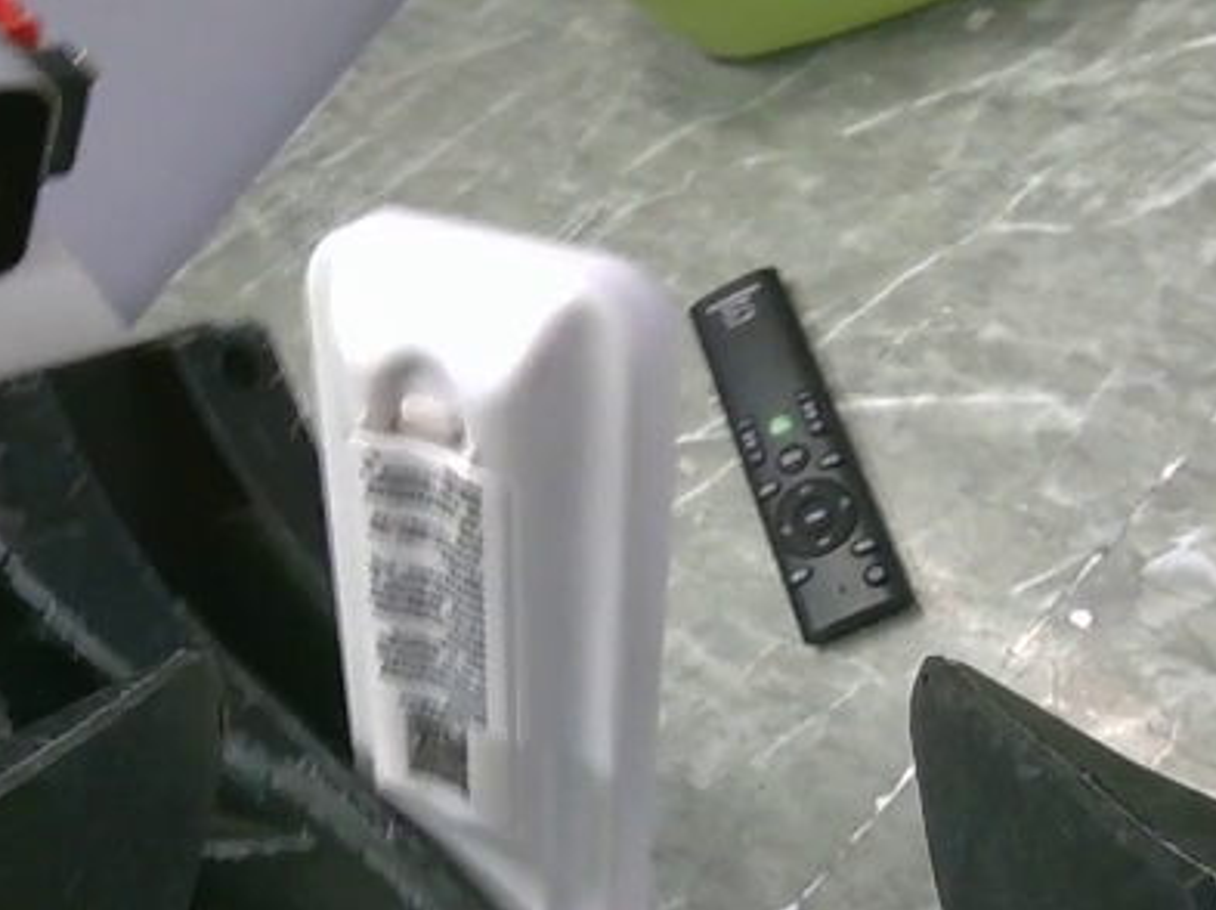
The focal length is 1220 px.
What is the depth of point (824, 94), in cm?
51.1
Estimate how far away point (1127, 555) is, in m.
0.381
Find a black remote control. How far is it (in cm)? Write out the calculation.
Location: (812, 493)
Endpoints: (747, 475), (845, 436)
Size in pixels = sqrt((845 - 747)^2 + (475 - 436)^2) = 105 px
Physical size: about 3.7 cm
Distance from the camera = focal length * physical size / size in pixels = 1220 * 3.7 / 105 = 43.0 cm
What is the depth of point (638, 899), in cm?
18.0
